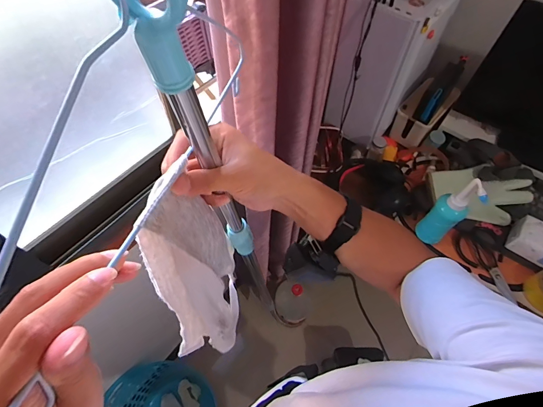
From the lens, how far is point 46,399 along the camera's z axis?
160 mm

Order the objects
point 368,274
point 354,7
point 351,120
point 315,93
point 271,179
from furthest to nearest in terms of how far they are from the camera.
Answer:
1. point 351,120
2. point 354,7
3. point 315,93
4. point 368,274
5. point 271,179

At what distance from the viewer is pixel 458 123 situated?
1.037 m

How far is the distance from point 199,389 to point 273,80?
1.320 m

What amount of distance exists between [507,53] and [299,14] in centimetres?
83.5

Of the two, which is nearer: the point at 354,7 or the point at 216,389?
the point at 354,7

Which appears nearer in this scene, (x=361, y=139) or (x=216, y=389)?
(x=361, y=139)

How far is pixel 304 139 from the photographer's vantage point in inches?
28.14

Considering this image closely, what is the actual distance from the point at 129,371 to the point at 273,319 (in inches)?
24.00

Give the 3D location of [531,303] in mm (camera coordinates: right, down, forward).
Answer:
(670, 258, 821)

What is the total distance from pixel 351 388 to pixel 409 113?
88.3 centimetres

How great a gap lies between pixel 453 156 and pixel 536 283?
0.443 metres

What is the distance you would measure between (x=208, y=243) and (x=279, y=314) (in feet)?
3.911

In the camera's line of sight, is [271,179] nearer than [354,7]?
Yes

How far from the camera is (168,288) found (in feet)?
1.052

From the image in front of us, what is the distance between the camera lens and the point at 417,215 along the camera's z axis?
0.918 meters

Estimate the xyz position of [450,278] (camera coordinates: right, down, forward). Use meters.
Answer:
(0.187, 0.078, 0.335)

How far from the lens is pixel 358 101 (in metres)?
0.910

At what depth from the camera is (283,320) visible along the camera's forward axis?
1.407 m

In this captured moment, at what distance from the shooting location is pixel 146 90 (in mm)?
601

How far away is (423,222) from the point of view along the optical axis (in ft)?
2.840

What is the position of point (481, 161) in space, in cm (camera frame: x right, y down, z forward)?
(63.2, -12.5, 96.0)

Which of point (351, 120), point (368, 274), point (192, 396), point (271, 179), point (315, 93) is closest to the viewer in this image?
point (271, 179)
